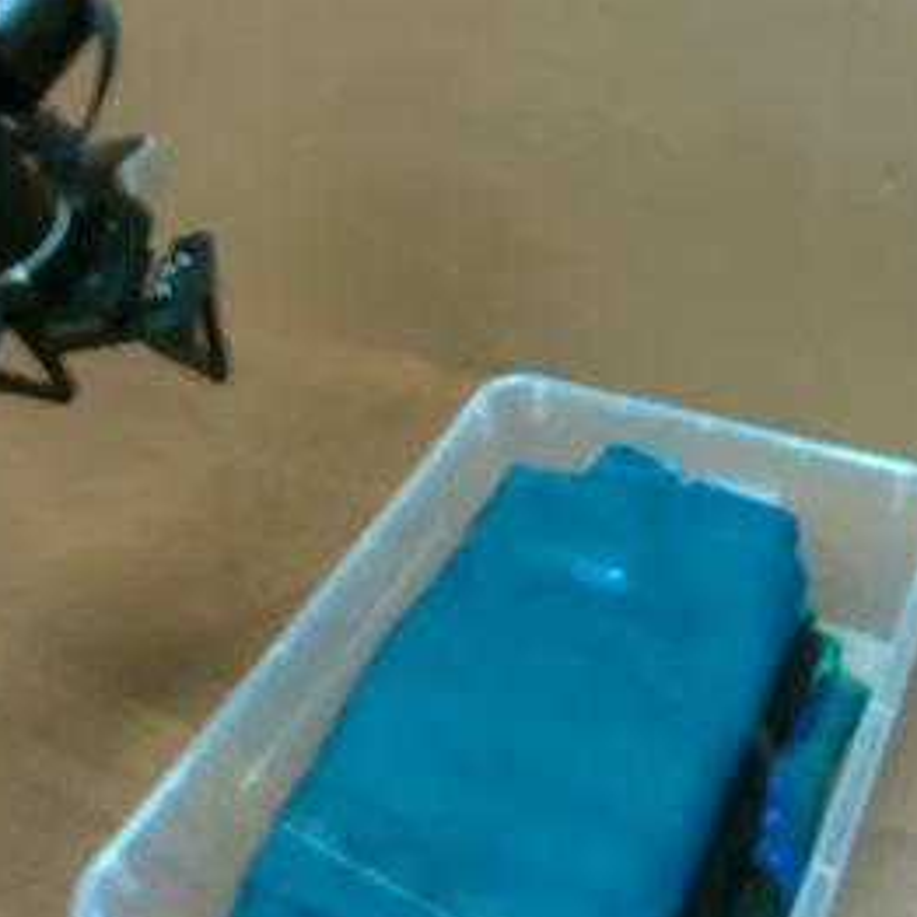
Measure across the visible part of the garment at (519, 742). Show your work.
True span ≈ 17.7 cm
Edges: (362, 675), (712, 825)
Span in the image = sqrt((712 - 362)^2 + (825 - 675)^2) = 381 px
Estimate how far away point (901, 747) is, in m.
0.612
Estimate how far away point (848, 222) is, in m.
0.699
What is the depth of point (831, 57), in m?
0.646
